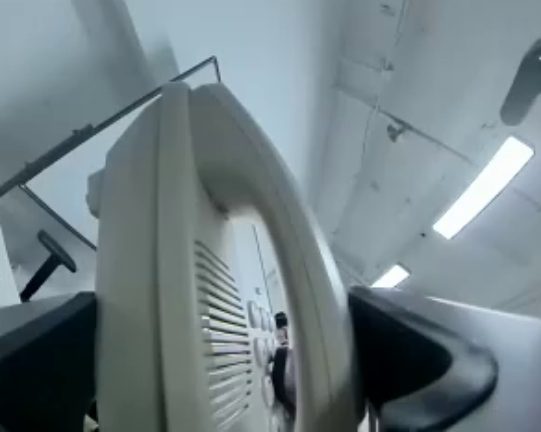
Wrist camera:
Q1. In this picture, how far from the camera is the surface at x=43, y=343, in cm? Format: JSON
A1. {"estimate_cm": 6.7}

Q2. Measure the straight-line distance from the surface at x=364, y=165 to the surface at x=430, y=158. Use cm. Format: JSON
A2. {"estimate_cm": 76.1}

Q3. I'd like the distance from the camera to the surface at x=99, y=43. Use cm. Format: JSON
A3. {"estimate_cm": 83.9}

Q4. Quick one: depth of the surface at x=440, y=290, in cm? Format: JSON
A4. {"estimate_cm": 378.1}

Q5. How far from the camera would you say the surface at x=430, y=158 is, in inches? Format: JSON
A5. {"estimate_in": 92.9}

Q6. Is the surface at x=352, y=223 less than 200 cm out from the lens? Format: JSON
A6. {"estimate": false}

